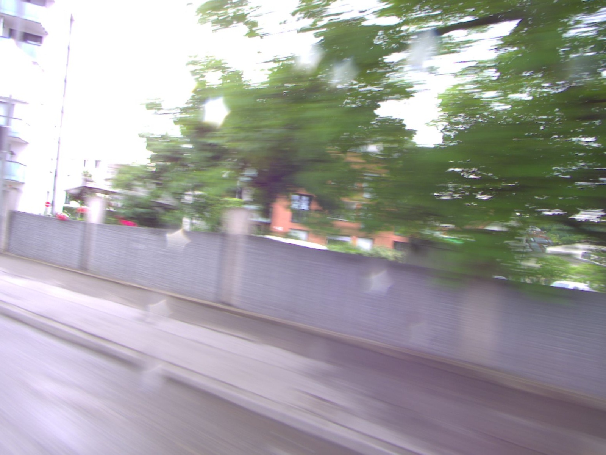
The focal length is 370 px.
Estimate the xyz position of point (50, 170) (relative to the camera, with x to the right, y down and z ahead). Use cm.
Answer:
(-2277, -499, 3288)

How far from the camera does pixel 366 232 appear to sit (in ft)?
16.7

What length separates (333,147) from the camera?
3.50 m

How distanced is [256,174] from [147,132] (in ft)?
9.13

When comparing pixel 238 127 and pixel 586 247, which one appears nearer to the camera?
pixel 238 127

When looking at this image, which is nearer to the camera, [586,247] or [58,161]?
[586,247]

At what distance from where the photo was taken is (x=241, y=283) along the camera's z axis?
6.28 meters

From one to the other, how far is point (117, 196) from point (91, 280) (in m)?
3.35

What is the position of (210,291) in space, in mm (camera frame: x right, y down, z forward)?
(-1645, 1085, 6499)

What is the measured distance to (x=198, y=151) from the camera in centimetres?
762

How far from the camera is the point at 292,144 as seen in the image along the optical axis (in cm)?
560

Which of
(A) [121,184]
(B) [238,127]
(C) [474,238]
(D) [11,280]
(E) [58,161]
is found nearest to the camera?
(B) [238,127]

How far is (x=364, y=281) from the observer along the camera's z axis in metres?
5.37

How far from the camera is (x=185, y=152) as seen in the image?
876 centimetres

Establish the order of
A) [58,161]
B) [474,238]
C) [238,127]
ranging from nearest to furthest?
[238,127], [474,238], [58,161]

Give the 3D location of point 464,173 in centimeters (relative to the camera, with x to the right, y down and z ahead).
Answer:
(163, -53, 388)

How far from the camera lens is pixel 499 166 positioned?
494cm

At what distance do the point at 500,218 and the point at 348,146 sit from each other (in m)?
1.95

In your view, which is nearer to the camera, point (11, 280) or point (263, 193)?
point (11, 280)

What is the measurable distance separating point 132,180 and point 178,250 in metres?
2.82

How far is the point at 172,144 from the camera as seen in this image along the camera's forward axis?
351 inches

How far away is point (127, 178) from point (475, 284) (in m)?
7.53

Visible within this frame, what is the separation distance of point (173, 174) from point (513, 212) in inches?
272
